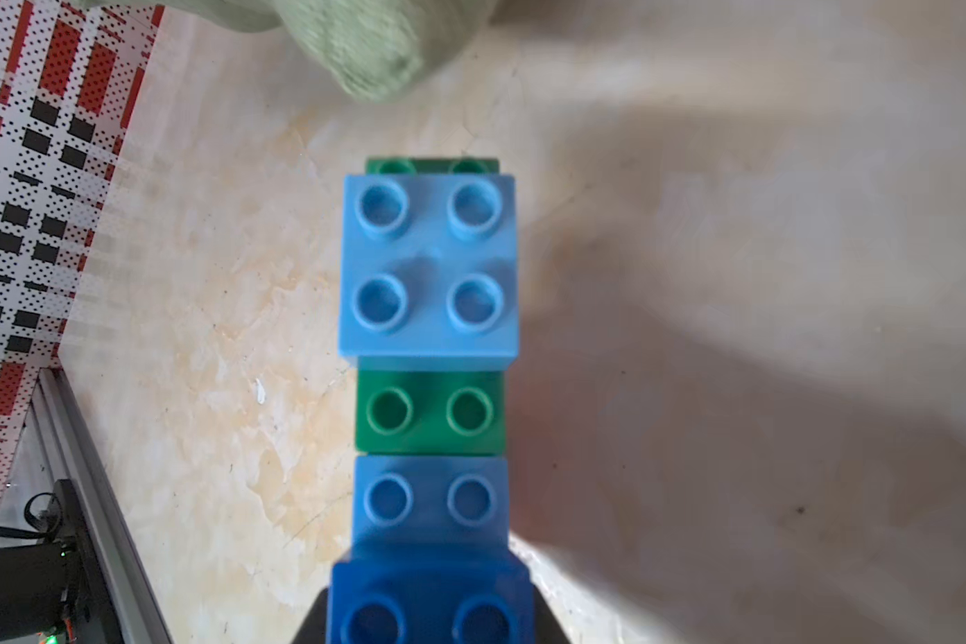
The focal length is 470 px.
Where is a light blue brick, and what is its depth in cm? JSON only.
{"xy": [435, 499], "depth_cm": 9.3}
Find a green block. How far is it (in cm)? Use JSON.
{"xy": [421, 412], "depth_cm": 9.9}
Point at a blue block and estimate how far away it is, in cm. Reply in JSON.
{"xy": [430, 315], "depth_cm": 8.8}
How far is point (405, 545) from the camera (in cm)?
8.9
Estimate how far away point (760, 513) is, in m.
0.12
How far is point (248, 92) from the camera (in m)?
0.34
